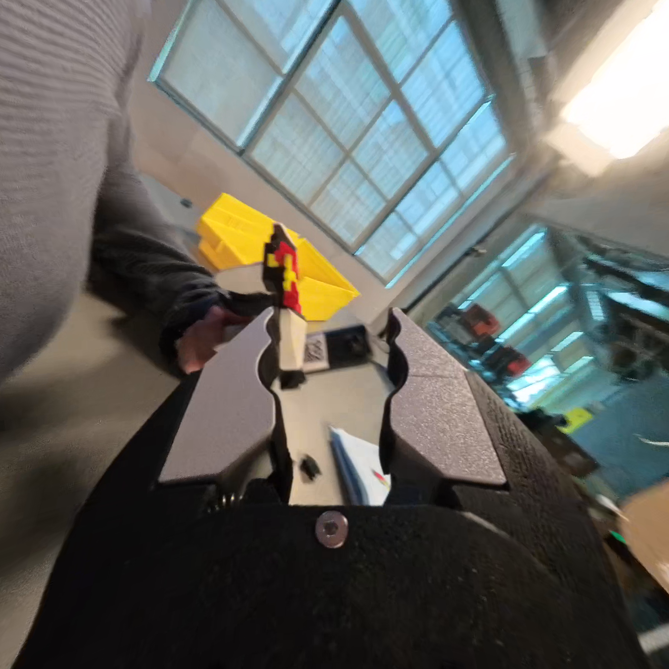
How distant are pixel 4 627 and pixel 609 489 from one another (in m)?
5.77

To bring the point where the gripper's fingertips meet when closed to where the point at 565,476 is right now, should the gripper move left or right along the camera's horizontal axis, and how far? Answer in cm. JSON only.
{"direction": "right", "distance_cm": 5.2}

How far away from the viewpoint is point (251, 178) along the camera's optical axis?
99.13 inches

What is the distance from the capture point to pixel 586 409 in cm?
483.0

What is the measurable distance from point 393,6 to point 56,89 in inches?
130.89

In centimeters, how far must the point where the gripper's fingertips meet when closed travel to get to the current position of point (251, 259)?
50.5

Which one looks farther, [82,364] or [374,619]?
[82,364]

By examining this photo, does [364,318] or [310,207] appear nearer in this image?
[310,207]

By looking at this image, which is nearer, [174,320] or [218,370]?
[218,370]

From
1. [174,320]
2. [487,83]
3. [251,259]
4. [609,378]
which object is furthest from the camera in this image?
[609,378]

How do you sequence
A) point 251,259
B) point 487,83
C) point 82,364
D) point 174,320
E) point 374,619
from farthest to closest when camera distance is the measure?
point 487,83 → point 251,259 → point 174,320 → point 82,364 → point 374,619

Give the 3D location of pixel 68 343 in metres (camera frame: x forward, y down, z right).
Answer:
(0.207, 0.006, -0.196)

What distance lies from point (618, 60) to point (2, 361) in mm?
1153

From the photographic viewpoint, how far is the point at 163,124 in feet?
6.96

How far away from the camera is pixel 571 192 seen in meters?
2.88

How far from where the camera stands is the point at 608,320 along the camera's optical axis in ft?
15.14

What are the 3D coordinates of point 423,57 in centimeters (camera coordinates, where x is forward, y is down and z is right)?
(246.9, -243.8, 78.0)

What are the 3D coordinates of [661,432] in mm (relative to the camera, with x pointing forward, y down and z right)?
(4149, 1450, 4834)

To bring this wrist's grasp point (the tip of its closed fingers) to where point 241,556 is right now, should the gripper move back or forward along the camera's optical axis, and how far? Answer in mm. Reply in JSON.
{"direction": "back", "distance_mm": 107}

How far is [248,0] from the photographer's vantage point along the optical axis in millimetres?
1962

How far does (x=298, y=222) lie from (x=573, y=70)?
2.44m

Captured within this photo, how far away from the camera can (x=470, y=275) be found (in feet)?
11.70

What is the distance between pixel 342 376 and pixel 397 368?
416 millimetres

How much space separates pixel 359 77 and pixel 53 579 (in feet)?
10.77

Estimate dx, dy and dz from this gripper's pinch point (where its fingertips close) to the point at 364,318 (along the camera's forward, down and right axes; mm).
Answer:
(3732, -211, 418)

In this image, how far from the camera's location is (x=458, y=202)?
3.44 m

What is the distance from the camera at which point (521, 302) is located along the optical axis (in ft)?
16.29
